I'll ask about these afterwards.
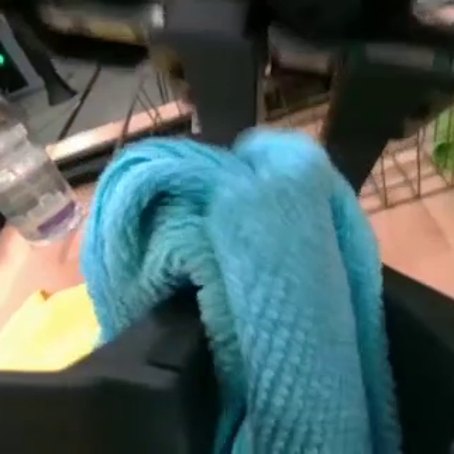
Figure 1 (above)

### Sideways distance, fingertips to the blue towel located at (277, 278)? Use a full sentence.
Lining my fingers up with the blue towel located at (277, 278) takes a sideways move of 0.6 cm left.

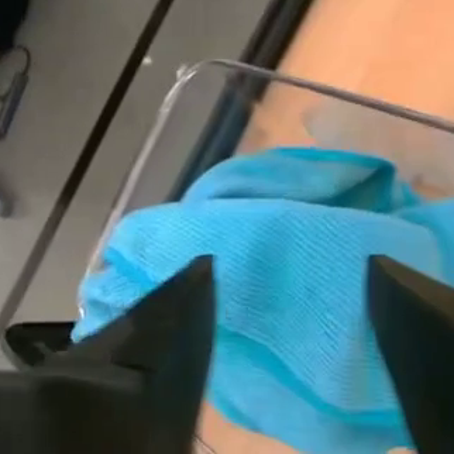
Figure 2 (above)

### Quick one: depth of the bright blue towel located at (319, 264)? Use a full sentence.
The camera depth at the bright blue towel located at (319, 264) is 13.0 cm.

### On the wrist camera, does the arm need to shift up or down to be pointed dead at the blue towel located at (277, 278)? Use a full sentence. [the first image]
To line up on the blue towel located at (277, 278), the camera view shows the gripper should go up.

